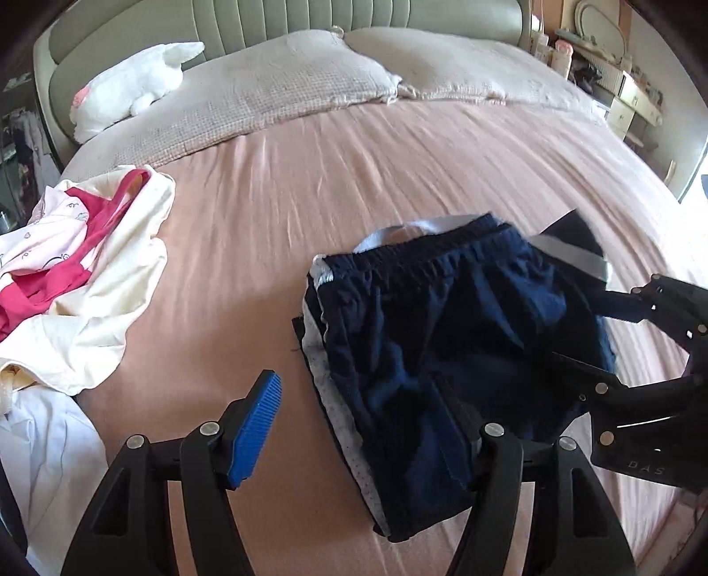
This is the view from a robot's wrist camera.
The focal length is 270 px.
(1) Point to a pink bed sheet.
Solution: (310, 186)
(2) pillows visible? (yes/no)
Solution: Yes.
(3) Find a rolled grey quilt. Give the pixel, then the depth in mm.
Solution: I don't see a rolled grey quilt.
